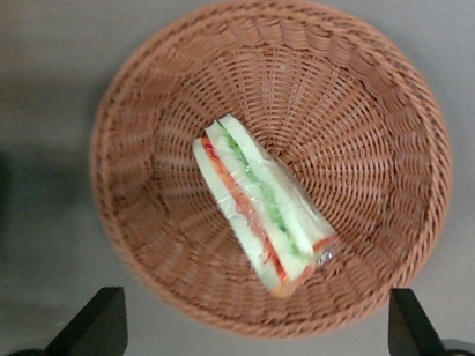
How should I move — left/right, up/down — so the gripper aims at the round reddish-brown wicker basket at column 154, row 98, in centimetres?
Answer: 10.5 cm to the left and 5.9 cm up in the gripper frame.
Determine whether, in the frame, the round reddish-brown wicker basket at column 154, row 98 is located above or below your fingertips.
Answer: In the frame, the round reddish-brown wicker basket at column 154, row 98 is above the fingertips.
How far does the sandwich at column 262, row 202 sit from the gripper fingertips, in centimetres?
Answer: Looks like 16.5 cm.
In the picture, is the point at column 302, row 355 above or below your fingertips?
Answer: In the picture, the point at column 302, row 355 is below the fingertips.
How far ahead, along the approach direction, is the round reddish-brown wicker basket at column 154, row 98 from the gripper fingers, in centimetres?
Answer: The round reddish-brown wicker basket at column 154, row 98: 22.7 cm.
